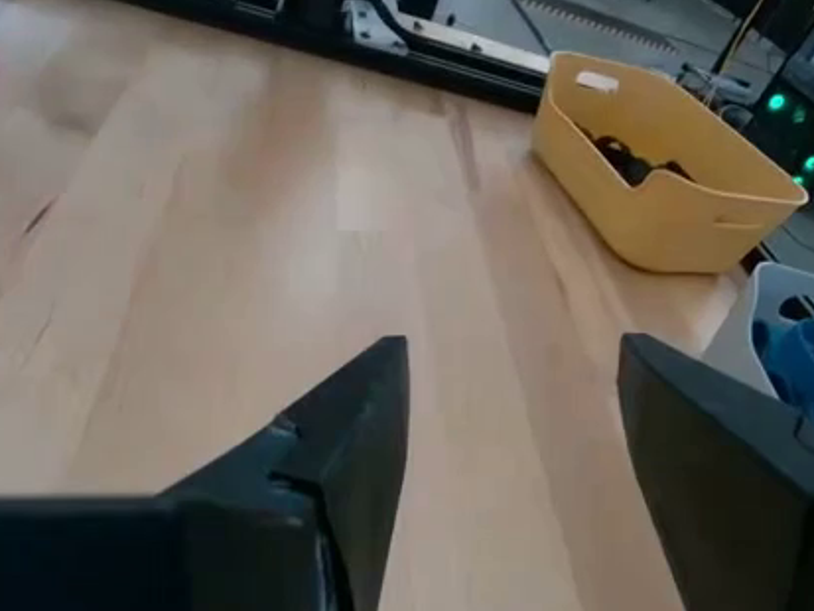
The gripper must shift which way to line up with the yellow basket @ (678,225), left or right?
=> right
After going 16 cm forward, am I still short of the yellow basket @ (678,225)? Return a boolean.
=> true
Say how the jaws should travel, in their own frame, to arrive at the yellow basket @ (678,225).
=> right 14.3 cm, down 6.9 cm, forward 31.3 cm
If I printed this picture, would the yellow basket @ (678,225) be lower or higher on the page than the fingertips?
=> higher
